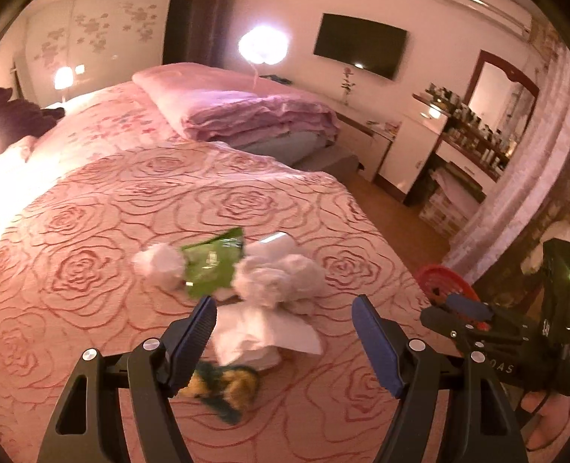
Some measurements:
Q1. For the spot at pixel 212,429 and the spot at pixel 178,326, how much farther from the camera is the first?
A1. 37 mm more distance.

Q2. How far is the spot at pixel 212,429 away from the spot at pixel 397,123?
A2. Roughly 1869 mm in a straight line.

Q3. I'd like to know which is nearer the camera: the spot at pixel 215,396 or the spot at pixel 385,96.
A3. The spot at pixel 215,396 is nearer the lens.

